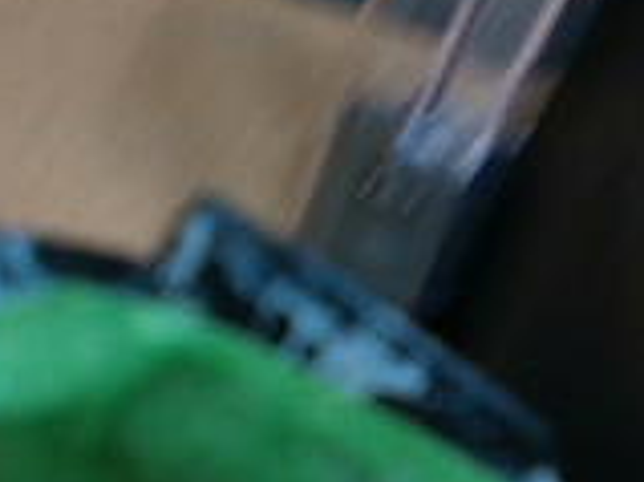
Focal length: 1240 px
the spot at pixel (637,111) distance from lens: 13.7 inches
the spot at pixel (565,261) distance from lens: 15.1 inches
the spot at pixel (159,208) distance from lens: 21.7 inches
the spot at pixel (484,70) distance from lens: 14.7 inches
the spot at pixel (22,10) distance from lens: 23.8 inches
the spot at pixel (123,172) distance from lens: 22.0 inches
